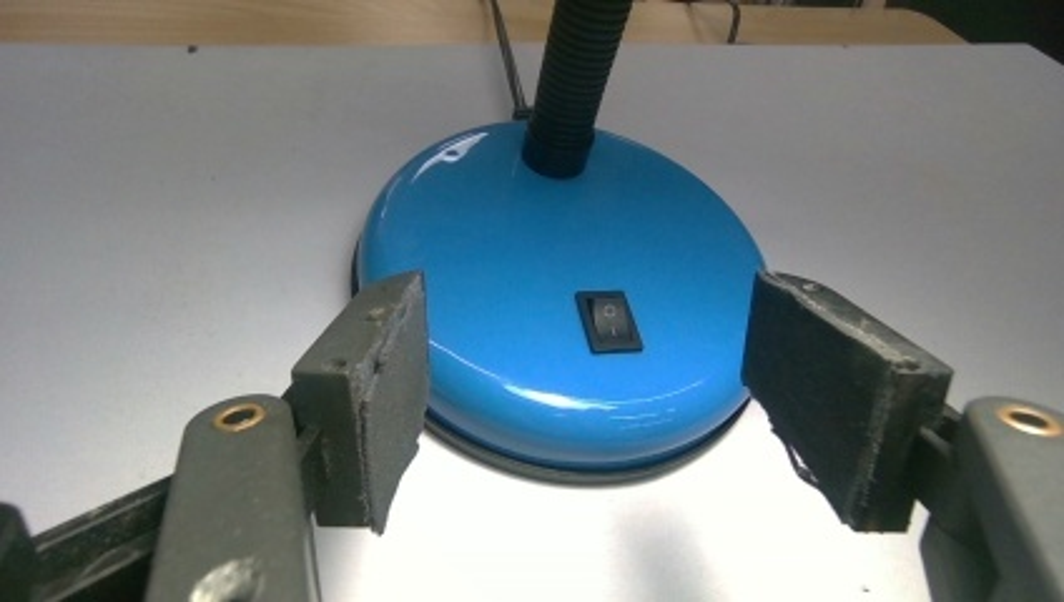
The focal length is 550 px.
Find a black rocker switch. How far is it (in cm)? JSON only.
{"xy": [611, 332], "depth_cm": 15.1}
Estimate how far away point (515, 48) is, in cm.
29.4
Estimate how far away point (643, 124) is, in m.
0.269
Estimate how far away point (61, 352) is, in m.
0.148
